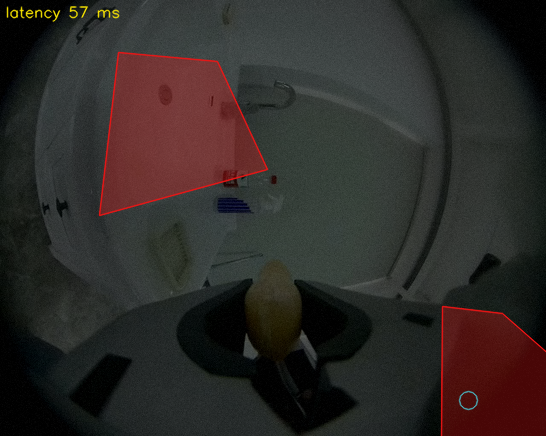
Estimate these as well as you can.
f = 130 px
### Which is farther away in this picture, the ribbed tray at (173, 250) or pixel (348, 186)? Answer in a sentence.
Pixel (348, 186) is more distant.

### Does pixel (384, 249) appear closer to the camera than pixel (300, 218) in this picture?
Nope.

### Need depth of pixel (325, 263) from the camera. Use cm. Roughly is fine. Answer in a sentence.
It's roughly 98 cm from the lens.

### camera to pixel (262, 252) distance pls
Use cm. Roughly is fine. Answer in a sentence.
I'd say 89 cm.

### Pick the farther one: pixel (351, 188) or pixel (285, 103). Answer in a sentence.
Pixel (351, 188) is the farther one.

